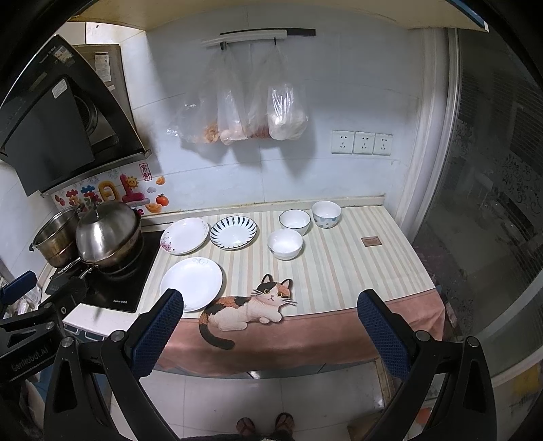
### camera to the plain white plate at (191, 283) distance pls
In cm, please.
60.8 cm.

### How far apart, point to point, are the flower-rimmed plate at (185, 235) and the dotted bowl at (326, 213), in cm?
55.9 cm.

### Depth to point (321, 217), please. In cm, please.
72.2 cm.

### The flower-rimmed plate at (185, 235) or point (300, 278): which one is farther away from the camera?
The flower-rimmed plate at (185, 235).

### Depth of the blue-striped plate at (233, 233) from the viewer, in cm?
78.1 cm.

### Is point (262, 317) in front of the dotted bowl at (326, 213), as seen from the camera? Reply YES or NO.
YES.

